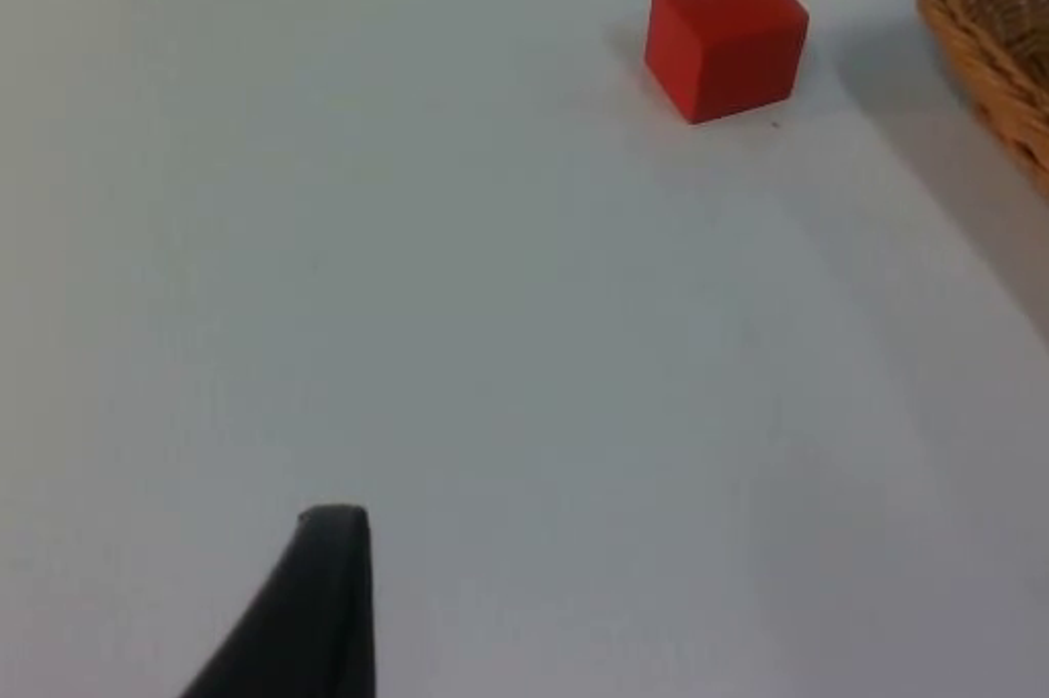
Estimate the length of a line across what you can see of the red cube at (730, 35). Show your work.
Real span ≈ 7.3 cm
Endpoints: (645, 59), (805, 15)
Span in pixels = sqrt((805 - 645)^2 + (59 - 15)^2) = 166 px
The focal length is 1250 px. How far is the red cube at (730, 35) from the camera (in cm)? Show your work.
Distance from the camera = focal length * real span / span in pixels = 1250 * 7.3 / 166 = 55.0 cm
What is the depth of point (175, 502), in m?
0.445
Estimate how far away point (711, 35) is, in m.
0.523
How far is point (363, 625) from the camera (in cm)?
12.0
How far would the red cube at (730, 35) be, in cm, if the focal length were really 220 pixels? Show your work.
Distance from the camera = focal length * real span / span in pixels = 220 * 7.3 / 166 = 9.7 cm
